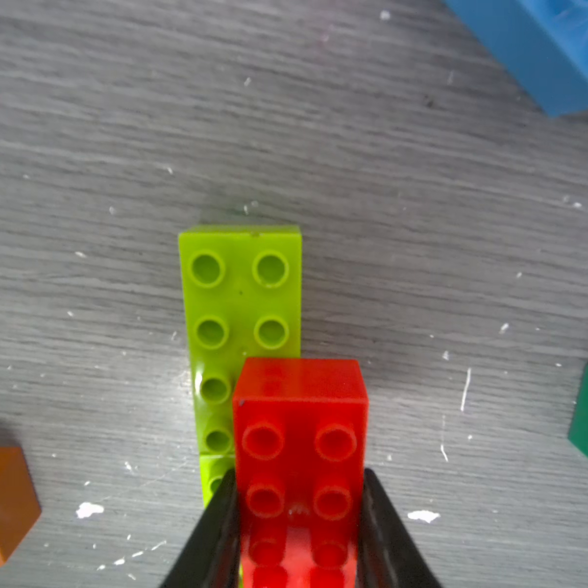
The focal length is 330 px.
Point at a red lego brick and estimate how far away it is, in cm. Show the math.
Position in the image: (302, 401)
Edges: (236, 473), (362, 473)
Span in pixels = 362 − 236 = 126 px
True span ≈ 3.0 cm
Distance = focal length × true span ÷ span in pixels = 330 × 3.0 ÷ 126 = 7.9 cm
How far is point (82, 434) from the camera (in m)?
0.12
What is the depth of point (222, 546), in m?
0.07
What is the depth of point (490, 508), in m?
0.14
